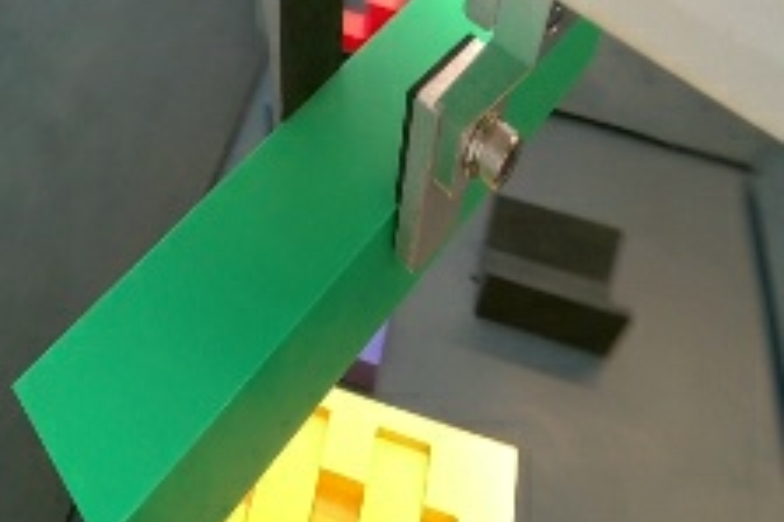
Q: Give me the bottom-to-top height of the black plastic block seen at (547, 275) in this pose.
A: 4.7 centimeters.
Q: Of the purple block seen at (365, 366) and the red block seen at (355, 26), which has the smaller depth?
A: The purple block.
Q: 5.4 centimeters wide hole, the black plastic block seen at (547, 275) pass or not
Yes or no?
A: No.
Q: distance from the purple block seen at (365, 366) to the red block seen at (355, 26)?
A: 28.4 centimeters.
